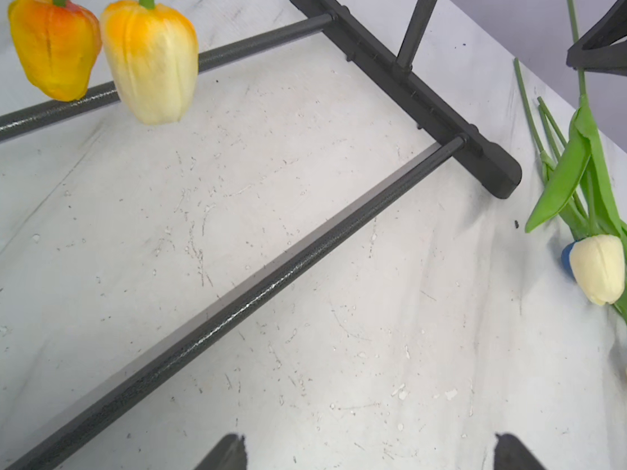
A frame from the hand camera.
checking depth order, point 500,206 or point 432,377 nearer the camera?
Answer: point 432,377
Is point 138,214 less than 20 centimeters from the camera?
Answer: No.
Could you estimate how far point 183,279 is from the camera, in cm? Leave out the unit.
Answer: 26
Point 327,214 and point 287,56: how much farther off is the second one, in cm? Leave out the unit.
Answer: 8
